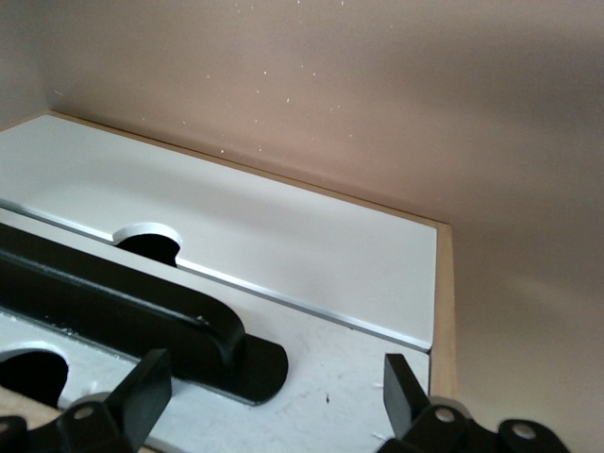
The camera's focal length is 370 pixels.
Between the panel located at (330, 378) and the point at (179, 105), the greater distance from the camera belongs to the point at (179, 105).
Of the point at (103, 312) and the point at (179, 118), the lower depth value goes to the point at (103, 312).
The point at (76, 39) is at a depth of 26.1 centimeters.
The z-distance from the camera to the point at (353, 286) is 19.6 centimeters.
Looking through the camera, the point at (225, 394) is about 14.2 centimeters away.
